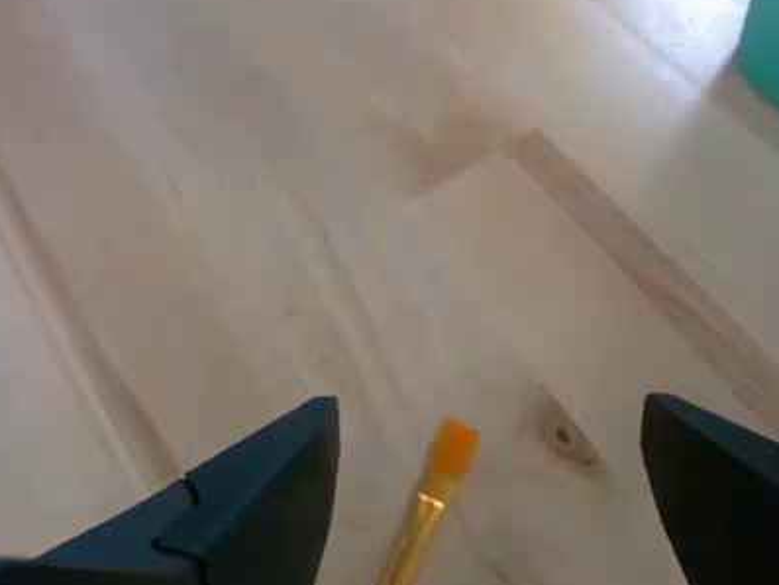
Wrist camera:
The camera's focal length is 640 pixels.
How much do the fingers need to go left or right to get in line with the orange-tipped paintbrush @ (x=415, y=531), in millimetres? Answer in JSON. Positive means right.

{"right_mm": -16}

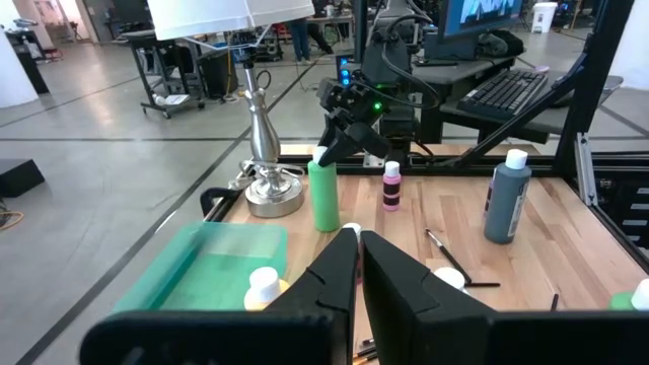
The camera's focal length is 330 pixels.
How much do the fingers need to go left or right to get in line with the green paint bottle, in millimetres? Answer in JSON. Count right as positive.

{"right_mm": -15}

